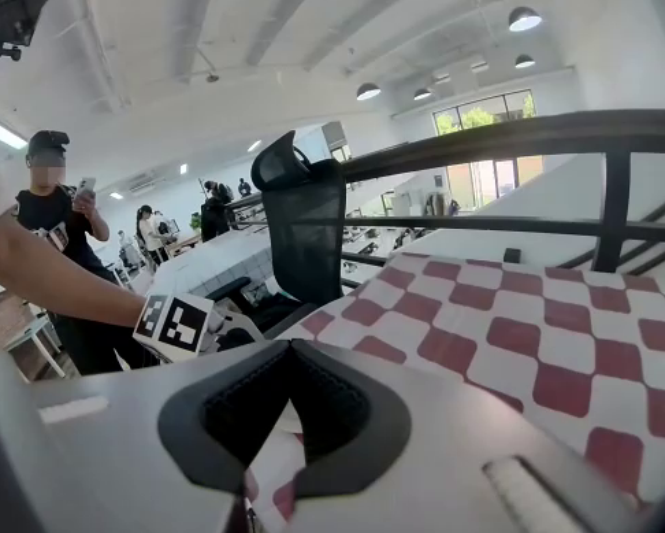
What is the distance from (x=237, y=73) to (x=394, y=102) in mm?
4458

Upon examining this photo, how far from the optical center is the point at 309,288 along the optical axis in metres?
0.787

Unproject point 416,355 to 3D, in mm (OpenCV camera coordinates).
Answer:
(134, 139, 315)

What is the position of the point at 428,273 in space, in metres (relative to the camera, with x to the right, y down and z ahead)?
(0.230, 0.019, 0.488)

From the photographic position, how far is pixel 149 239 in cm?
262.1

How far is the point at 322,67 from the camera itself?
3567mm

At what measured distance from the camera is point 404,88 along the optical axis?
15.077ft

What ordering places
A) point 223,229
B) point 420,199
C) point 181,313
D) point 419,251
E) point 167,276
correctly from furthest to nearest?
point 420,199 → point 223,229 → point 167,276 → point 419,251 → point 181,313

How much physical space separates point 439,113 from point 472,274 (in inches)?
256.04

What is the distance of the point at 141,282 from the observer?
1.004m

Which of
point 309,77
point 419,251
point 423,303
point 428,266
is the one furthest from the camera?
point 309,77

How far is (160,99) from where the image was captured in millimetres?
2230

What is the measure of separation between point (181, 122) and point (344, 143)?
387.3cm

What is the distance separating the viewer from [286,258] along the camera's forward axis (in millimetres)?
868

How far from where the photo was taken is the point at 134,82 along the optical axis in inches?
61.37

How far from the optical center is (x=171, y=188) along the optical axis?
3.638 meters

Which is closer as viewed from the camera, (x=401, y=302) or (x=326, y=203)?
(x=401, y=302)

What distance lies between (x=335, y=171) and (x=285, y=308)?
490mm

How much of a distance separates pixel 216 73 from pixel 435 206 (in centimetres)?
603.6

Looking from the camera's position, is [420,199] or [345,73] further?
[420,199]

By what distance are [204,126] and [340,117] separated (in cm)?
326.3

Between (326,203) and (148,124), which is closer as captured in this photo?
(326,203)

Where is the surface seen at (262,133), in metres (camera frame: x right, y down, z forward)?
(-1.403, -2.795, 3.639)
